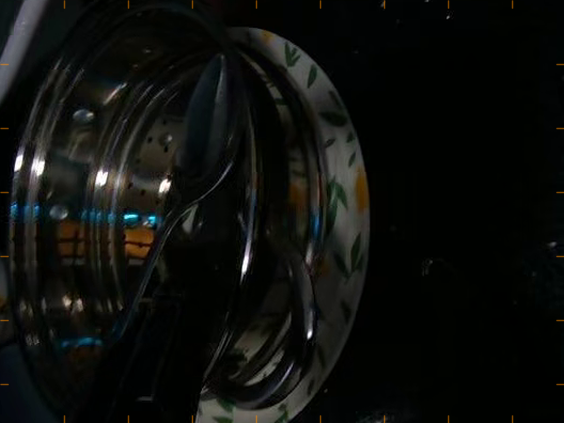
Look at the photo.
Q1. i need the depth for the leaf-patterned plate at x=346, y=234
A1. The camera is separated from the leaf-patterned plate at x=346, y=234 by 140 mm.

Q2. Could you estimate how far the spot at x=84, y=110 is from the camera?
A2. From the lens, the spot at x=84, y=110 is about 191 mm away.

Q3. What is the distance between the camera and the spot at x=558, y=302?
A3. From the viewpoint of this photo, the spot at x=558, y=302 is 117 mm away.

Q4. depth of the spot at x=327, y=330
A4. Looking through the camera, the spot at x=327, y=330 is about 119 mm away.

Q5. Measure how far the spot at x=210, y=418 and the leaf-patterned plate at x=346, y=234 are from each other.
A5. A string stretched from the spot at x=210, y=418 to the leaf-patterned plate at x=346, y=234 would measure 104 mm.

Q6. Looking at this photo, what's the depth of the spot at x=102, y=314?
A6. From the lens, the spot at x=102, y=314 is about 188 mm away.

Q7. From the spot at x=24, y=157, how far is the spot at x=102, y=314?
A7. The spot at x=102, y=314 lies at a distance from the spot at x=24, y=157 of about 79 mm.

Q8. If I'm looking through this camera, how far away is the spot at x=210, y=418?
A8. In camera coordinates, the spot at x=210, y=418 has a depth of 181 mm.

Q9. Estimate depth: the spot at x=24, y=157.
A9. The photo places the spot at x=24, y=157 at a depth of 194 mm.

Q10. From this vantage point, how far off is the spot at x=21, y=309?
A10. Relative to the camera, the spot at x=21, y=309 sits at a depth of 188 mm.

